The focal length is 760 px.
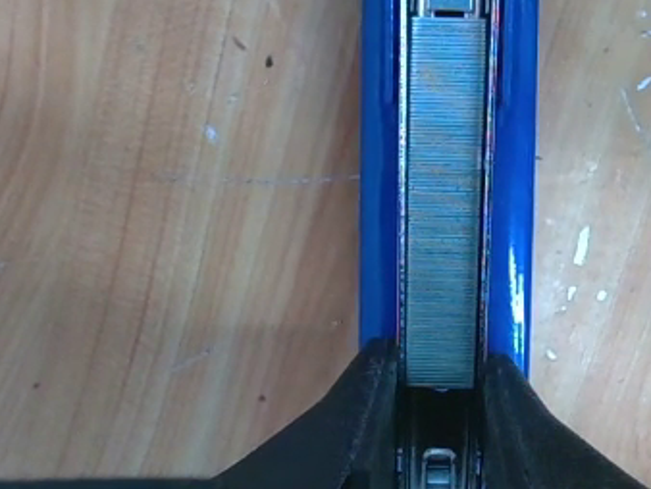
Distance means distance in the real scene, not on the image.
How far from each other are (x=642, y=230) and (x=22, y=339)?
0.440 ft

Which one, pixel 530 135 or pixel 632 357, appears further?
pixel 632 357

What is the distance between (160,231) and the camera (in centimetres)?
15.6

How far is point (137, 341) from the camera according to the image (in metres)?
0.162

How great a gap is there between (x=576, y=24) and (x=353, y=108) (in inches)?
1.97

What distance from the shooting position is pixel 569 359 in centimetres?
17.1

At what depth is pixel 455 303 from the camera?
0.413ft

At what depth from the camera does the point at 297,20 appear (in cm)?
14.8

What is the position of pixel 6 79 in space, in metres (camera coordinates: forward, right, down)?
(0.147, -0.057, -0.030)

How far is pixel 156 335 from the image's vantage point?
0.162 meters

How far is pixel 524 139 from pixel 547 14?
0.045m

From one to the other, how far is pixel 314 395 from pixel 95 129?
0.071 m

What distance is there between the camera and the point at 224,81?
0.492 ft

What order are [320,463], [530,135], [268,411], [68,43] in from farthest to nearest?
[268,411] > [68,43] > [530,135] > [320,463]

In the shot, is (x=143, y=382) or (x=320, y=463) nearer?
(x=320, y=463)

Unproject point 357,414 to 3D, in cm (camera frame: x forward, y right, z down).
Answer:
(10.3, 0.4, 2.3)

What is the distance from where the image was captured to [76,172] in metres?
0.152

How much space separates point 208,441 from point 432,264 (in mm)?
73

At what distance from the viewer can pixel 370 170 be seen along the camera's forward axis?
0.126 m

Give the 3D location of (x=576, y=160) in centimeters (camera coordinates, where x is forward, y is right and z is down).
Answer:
(15.9, 5.5, -1.8)

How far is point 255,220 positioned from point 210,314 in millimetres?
22

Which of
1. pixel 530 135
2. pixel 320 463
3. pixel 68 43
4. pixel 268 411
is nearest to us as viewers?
pixel 320 463

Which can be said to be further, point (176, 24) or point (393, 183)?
point (176, 24)
